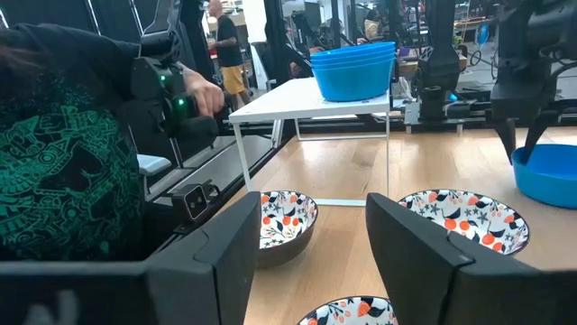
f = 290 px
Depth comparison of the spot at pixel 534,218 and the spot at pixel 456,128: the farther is the spot at pixel 456,128.
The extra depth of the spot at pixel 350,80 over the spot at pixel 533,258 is 9.5 centimetres.
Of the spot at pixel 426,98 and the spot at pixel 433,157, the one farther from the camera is the spot at pixel 426,98.
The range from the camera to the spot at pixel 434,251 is 6.6 centimetres.
